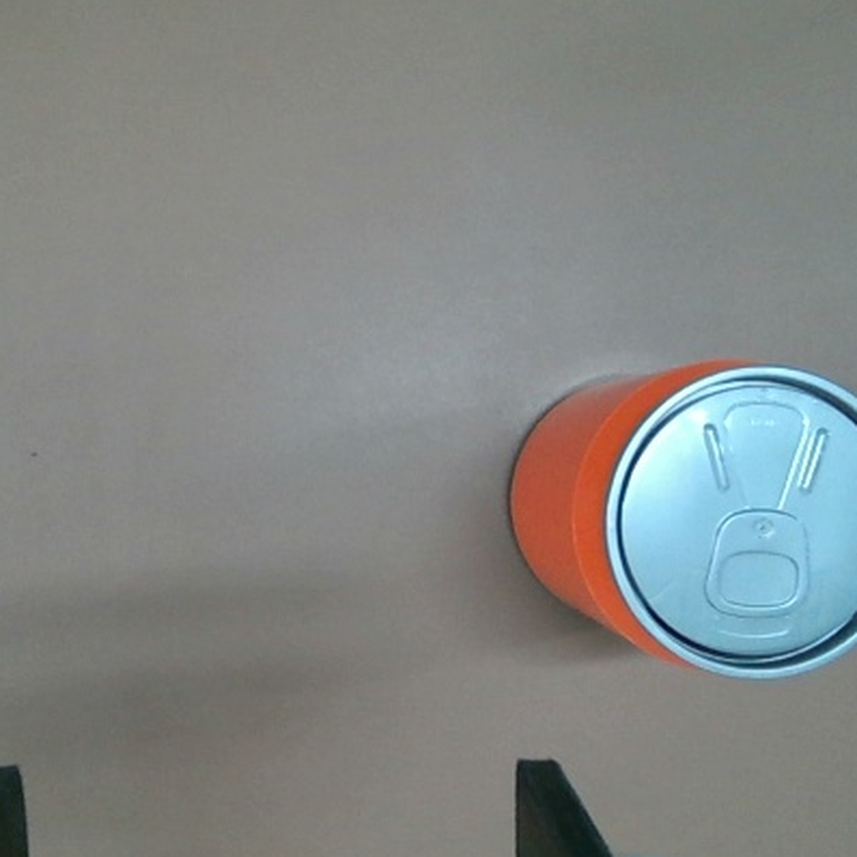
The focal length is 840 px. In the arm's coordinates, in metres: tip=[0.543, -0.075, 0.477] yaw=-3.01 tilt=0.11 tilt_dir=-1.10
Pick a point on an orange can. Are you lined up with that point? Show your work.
Orange can: at (752, 522)
Going straight down, the gripper lands at: (329, 543)
Offset right in the image ≈ 0.228 m
Offset up in the image ≈ 0.027 m
Image right, in the arm's axes = (cos(yaw), sin(yaw)) = (cos(-3.01), sin(-3.01)) = (-0.991, -0.131)
Image up, in the arm's axes = (-sin(yaw), cos(yaw)) = (0.131, -0.991)
Move = offset right · image right + offset up · image up = 0.228 · (-0.991, -0.131) + 0.027 · (0.131, -0.991) = (-0.222, -0.057) m
New position = tip + move = (0.543, -0.075) + (-0.222, -0.057) = (0.321, -0.132) m
Length of the move = √((-0.222)² + (-0.057)²) = 0.229 m
Lined up (within 0.02 m)? 0.229 ≥ 0.02, so no
